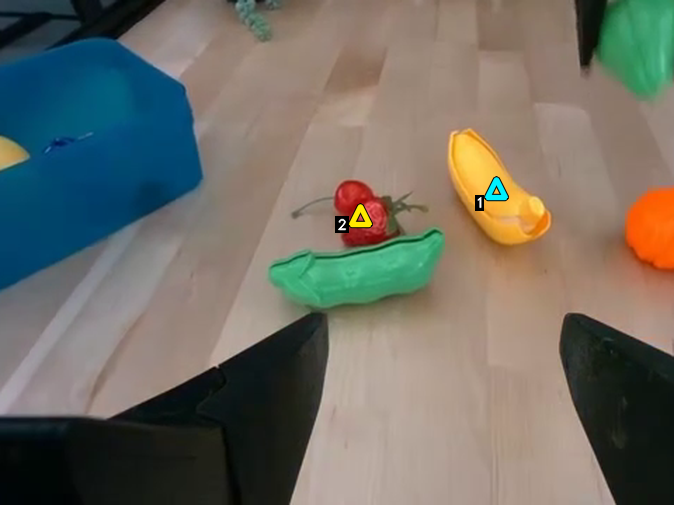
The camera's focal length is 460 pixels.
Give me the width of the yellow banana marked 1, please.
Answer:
3.3 cm.
